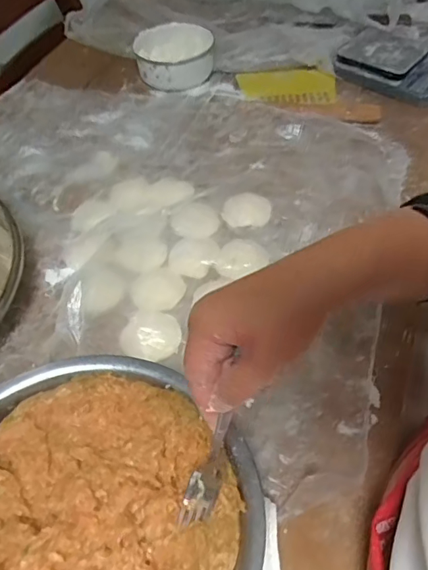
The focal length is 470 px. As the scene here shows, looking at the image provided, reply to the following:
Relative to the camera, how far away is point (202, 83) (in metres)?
0.86

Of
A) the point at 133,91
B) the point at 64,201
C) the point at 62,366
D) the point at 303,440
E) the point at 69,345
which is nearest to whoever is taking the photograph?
the point at 62,366

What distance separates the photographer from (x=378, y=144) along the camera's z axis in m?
0.73

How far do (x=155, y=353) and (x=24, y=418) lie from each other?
0.16m

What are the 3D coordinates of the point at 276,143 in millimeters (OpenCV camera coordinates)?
(97, -218, 742)

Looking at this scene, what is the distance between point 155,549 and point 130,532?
2.2 cm

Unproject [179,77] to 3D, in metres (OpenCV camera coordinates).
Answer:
(-0.061, -0.365, 0.854)

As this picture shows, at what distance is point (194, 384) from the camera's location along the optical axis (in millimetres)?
299

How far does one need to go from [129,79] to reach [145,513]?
2.555 feet

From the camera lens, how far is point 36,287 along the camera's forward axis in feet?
1.98

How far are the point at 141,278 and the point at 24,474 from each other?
0.894ft

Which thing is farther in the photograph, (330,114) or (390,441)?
(330,114)

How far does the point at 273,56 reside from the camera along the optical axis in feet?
2.92

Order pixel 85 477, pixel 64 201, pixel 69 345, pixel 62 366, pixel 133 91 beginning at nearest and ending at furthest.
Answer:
pixel 85 477, pixel 62 366, pixel 69 345, pixel 64 201, pixel 133 91

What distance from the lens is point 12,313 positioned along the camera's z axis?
576 mm

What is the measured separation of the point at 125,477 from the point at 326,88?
2.454ft

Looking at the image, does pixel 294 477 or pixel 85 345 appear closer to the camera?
pixel 294 477

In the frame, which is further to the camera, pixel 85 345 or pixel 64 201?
pixel 64 201

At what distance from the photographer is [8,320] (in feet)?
1.86

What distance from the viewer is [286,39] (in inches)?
34.82

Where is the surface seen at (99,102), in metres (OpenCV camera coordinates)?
(-0.201, -0.320, 0.847)

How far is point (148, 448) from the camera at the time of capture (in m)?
0.38

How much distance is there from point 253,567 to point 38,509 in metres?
0.17
